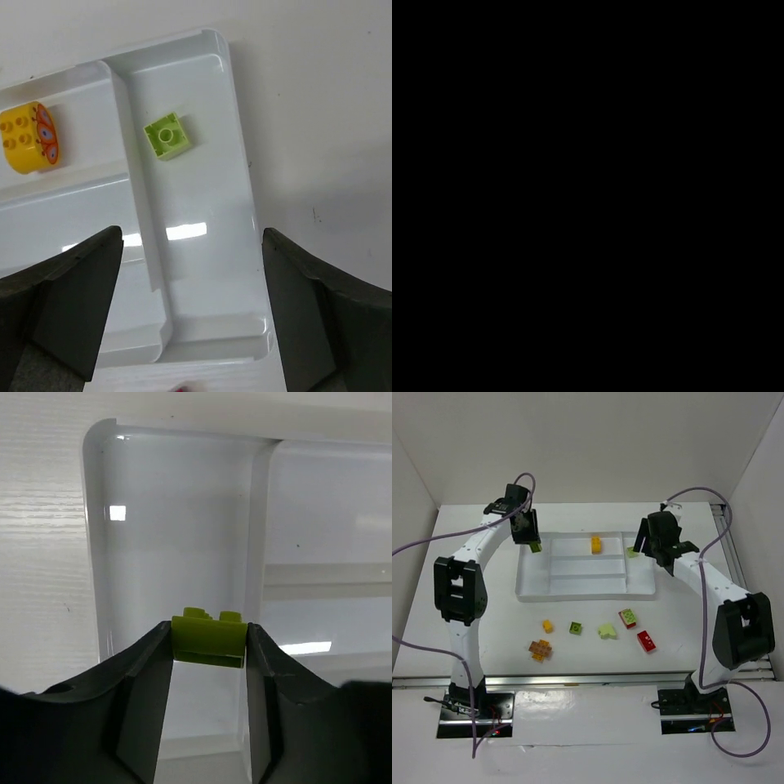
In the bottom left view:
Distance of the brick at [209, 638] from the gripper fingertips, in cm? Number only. 1.1
